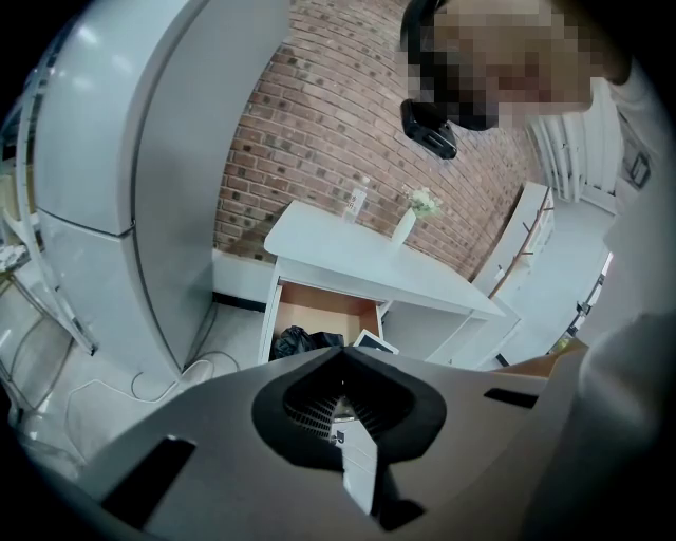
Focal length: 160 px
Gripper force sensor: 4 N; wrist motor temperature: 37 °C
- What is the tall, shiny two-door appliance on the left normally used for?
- Keeping food cold
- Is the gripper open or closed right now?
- The gripper looks closed, with its tips together around a white item.
- Find the distance between the spot at pixel (321, 315) and the camera.
- 462 mm
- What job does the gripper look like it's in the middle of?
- It seems to be handling a small white item near an open drawer.
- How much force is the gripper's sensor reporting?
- The gripper's force sensor reads 4 N.
